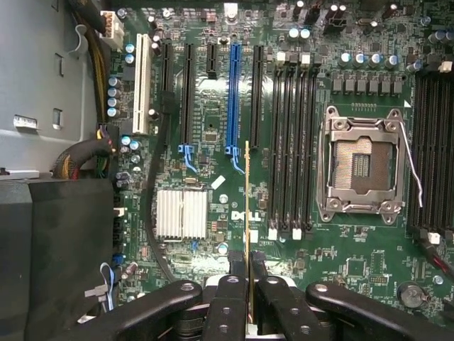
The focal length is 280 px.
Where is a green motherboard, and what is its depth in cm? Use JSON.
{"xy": [213, 128], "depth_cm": 25.4}
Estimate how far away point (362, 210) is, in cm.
24.5
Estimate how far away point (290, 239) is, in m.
0.25
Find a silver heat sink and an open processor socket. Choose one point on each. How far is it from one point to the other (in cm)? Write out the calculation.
Silver heat sink: at (182, 212), depth ~ 24.9 cm
Open processor socket: at (362, 167), depth ~ 24.8 cm
Gap across the image ~ 16.5 cm
Depth gap = 24.9 - 24.8 = 0.1 cm
Distance = sqrt(gap across the image**2 + depth gap**2) = sqrt(16.5**2 + 0.1**2) = 16.5 cm
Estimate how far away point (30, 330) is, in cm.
14.7
